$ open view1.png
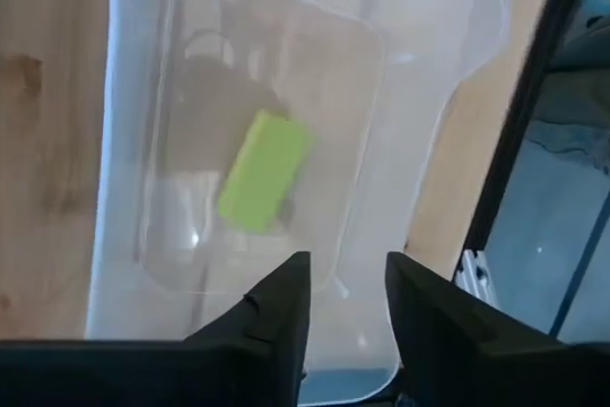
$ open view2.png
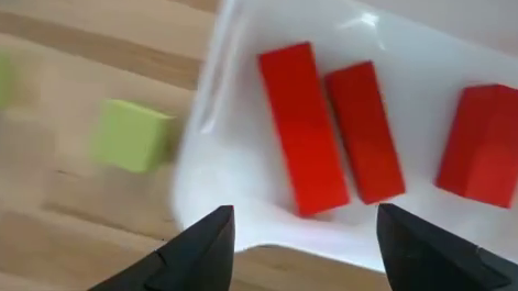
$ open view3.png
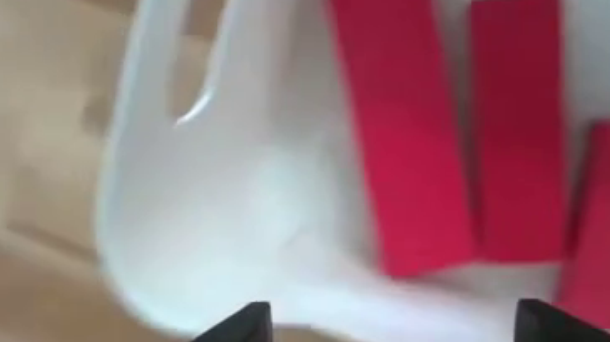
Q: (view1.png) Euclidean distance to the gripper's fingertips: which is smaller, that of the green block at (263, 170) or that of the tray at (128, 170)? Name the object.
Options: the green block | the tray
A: the green block
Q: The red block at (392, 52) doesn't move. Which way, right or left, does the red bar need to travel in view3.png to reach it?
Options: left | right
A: left
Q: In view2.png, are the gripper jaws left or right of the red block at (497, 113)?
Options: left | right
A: left
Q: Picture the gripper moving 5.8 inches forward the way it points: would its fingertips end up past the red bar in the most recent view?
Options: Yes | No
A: Yes
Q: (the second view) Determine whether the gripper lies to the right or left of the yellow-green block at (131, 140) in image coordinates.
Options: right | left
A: right
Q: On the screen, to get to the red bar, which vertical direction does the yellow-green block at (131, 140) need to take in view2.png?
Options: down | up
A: up
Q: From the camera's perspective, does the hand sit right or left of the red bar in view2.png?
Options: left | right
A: left
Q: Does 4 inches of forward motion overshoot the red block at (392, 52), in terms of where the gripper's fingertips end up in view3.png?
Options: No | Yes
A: Yes
